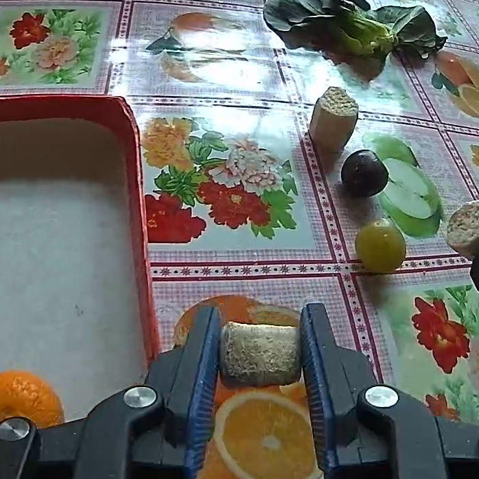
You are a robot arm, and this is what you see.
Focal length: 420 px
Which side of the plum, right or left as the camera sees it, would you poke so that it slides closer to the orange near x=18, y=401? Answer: right
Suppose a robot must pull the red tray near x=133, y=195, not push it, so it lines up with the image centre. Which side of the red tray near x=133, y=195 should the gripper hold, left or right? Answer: right
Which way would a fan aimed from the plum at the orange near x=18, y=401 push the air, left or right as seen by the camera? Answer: left
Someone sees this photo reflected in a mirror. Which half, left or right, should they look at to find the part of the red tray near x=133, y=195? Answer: right
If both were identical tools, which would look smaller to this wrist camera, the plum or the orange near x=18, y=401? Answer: the plum
